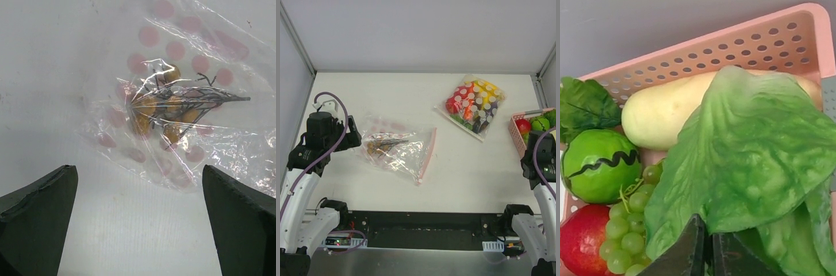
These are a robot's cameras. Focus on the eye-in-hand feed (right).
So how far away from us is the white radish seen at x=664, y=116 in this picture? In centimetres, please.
approx. 31 centimetres
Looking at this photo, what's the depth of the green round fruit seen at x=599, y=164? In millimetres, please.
approx. 326 millimetres
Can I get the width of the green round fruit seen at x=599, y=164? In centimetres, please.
approx. 7 centimetres
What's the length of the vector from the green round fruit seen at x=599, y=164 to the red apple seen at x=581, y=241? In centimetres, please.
approx. 7 centimetres
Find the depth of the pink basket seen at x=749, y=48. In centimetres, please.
approx. 29 centimetres
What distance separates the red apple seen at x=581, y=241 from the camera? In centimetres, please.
approx. 32 centimetres
